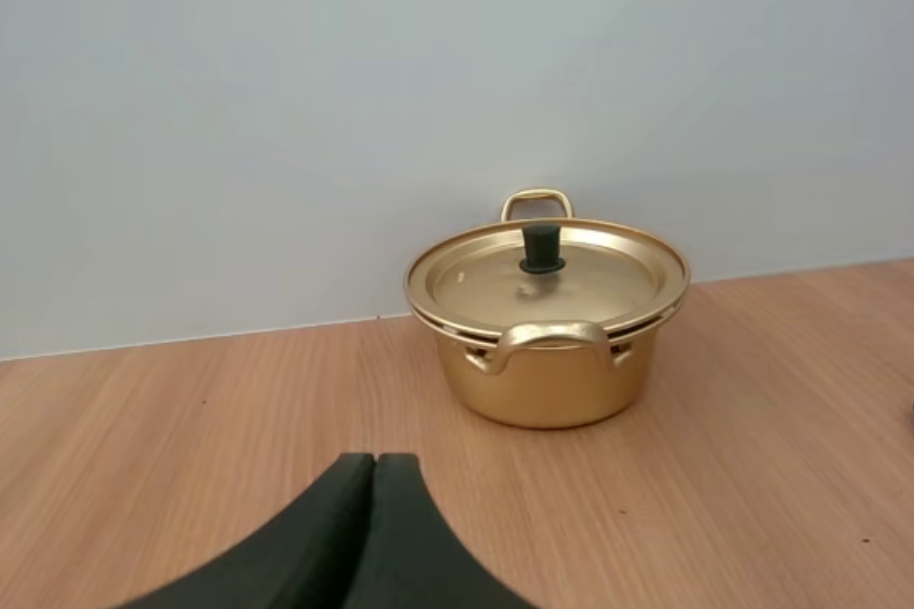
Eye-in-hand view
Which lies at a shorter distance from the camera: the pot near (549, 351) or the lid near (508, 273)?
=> the pot
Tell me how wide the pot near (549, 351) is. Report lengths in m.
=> about 0.159 metres
